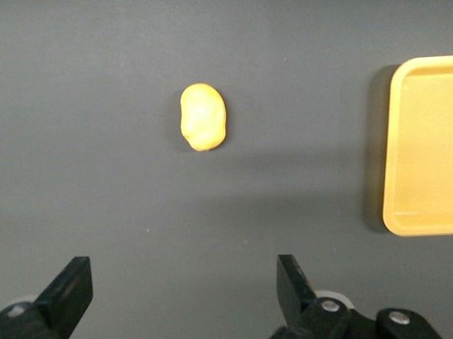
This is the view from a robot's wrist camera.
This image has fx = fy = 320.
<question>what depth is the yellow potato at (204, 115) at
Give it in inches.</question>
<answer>About 17.0 in</answer>
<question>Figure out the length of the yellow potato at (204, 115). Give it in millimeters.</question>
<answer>About 92 mm</answer>
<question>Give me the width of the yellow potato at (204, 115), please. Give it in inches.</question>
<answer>About 2.4 in</answer>
